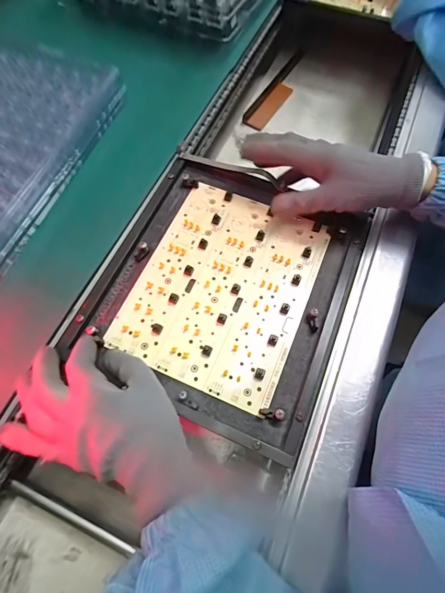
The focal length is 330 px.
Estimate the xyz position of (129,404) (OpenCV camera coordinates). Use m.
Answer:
(-0.073, 0.085, 0.255)

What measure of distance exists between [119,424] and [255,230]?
9.21 inches

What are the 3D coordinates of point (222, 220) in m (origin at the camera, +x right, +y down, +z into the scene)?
(0.000, -0.085, 0.365)

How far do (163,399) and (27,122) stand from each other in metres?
0.35

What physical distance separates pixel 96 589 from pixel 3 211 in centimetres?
39.0

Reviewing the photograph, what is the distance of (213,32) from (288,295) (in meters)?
0.36

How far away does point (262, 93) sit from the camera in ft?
1.92

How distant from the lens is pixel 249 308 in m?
0.33

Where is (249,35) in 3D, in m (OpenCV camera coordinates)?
(0.038, -0.370, 0.461)

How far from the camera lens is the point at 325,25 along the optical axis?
0.57 metres

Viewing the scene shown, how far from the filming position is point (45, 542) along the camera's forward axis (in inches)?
13.32

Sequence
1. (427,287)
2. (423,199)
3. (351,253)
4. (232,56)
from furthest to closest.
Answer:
(427,287), (232,56), (351,253), (423,199)

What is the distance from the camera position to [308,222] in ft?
1.19

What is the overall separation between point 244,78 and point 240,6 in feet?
0.26

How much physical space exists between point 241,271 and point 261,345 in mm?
82

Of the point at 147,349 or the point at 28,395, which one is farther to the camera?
the point at 147,349

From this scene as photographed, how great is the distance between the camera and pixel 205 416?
0.29 metres

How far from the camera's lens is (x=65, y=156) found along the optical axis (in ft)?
1.19

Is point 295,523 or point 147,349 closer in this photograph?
point 295,523

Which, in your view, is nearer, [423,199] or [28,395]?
[28,395]

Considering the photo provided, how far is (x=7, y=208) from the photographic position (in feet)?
1.10

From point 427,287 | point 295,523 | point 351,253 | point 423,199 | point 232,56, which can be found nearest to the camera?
point 295,523

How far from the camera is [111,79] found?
0.40m
